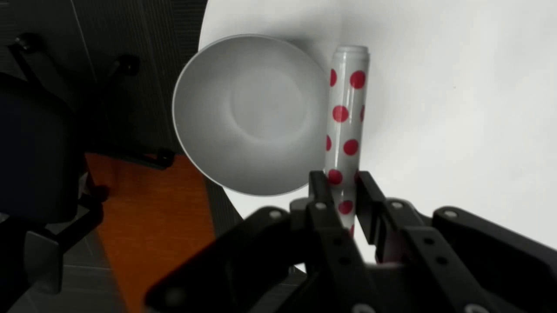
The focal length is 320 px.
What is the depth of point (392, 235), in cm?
11.2
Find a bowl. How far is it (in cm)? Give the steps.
Position in the image: (252, 88)
Edges: (244, 193), (254, 35)
Span in the image = sqrt((254 - 244)^2 + (193 - 35)^2) = 158 px
Real span: about 16.8 cm
Depth = focal length * real span / span in the image = 320 * 16.8 / 158 = 34.0 cm
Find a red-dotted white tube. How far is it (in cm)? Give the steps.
Position in the image: (350, 57)
Edges: (326, 137), (361, 140)
Span in the image = sqrt((361 - 326)^2 + (140 - 137)^2) = 35 px
Real span: about 1.8 cm
Depth = focal length * real span / span in the image = 320 * 1.8 / 35 = 16.5 cm
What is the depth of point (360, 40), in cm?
33.7
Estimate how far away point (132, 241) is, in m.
1.543
